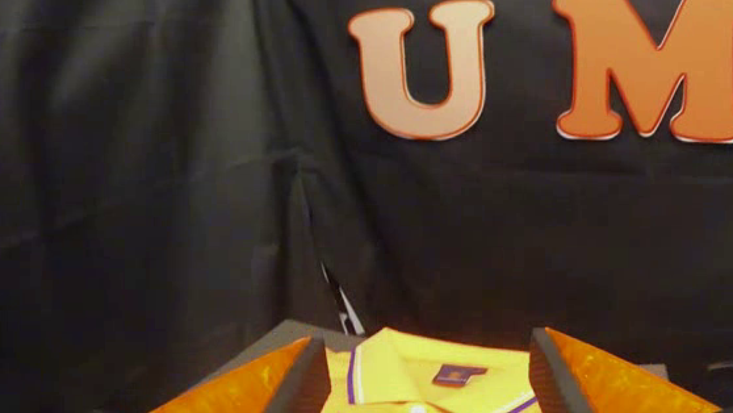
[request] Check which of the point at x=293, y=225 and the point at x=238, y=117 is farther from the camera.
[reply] point at x=293, y=225
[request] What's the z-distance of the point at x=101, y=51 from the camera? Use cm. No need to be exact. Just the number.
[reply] 61
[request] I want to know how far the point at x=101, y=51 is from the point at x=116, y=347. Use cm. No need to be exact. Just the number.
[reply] 64
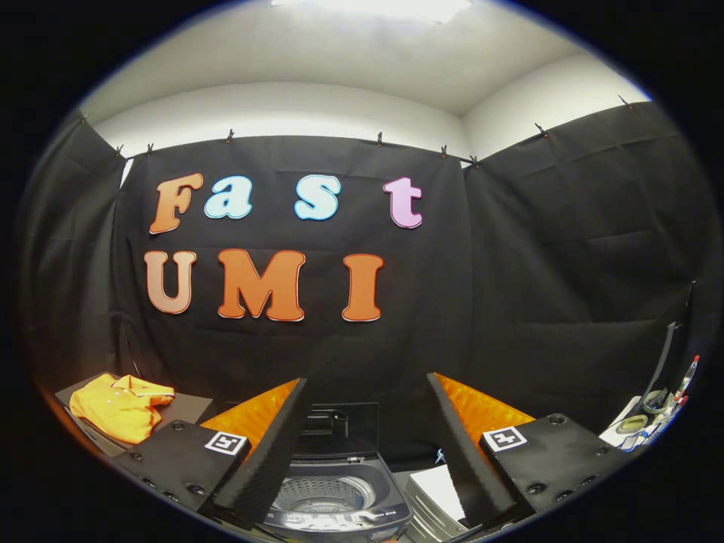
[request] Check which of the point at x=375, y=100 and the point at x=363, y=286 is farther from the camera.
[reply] point at x=375, y=100
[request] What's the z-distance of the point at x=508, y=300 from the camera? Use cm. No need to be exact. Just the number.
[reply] 98
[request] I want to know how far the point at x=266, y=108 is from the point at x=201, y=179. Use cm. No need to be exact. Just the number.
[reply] 75
